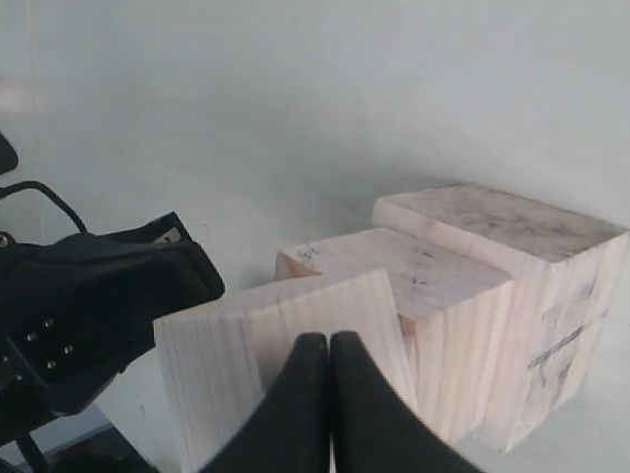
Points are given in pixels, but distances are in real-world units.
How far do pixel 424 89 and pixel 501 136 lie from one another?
53 mm

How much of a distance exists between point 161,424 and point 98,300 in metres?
0.43

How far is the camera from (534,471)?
0.934ft

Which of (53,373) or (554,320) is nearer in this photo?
(554,320)

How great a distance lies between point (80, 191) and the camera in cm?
66.9

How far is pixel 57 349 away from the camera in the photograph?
22.0 cm

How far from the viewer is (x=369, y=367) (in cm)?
9.9

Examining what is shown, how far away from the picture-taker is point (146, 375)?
0.61 metres

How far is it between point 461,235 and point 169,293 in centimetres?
11.6

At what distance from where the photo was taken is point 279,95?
0.38m

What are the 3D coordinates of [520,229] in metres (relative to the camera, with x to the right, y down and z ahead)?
(0.081, -0.003, 0.214)

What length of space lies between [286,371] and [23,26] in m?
0.79

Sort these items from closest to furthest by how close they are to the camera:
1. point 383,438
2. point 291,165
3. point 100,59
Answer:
point 383,438 → point 291,165 → point 100,59

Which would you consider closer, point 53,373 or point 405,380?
point 405,380

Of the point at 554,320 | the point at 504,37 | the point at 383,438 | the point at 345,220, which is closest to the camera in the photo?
the point at 383,438

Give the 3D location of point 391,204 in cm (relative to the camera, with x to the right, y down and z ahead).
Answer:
(3.2, -1.4, 22.7)

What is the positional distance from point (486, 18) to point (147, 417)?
54.9 cm

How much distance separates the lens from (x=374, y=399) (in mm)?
88

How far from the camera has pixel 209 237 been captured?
0.48m

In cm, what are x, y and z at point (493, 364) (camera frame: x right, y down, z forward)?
(6.5, 4.6, 19.8)

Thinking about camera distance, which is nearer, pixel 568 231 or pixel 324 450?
pixel 324 450

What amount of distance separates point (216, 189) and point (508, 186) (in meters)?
0.26

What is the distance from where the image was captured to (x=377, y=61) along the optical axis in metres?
0.32
